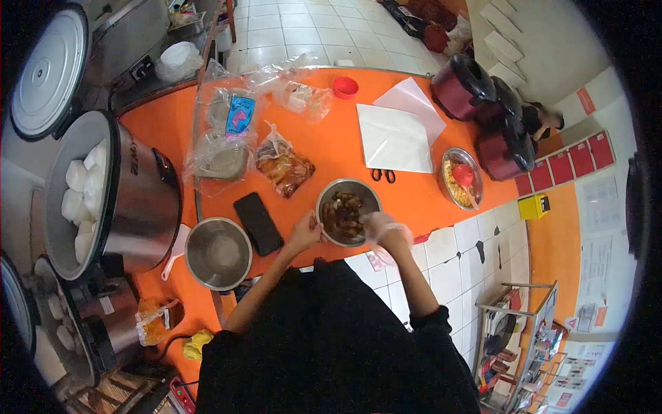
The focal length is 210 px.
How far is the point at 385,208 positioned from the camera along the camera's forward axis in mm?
626

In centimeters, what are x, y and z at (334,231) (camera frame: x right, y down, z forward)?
(4.2, 6.9, 56.2)

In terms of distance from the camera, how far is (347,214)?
1.913 ft

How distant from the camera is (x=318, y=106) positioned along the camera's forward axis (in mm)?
565

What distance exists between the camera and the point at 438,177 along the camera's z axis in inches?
26.90

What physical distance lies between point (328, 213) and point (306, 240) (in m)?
0.139

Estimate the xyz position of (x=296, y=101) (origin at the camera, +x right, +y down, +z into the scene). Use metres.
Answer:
(-0.065, -0.305, 0.562)

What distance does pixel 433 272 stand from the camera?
150.2cm

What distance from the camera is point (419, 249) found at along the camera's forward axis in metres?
1.489

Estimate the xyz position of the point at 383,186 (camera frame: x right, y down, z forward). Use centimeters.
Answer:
(20.3, -6.1, 64.0)

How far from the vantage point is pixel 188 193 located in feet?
1.657

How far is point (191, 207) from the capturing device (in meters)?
0.506

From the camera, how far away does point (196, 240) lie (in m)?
0.487

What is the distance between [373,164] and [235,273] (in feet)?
1.661
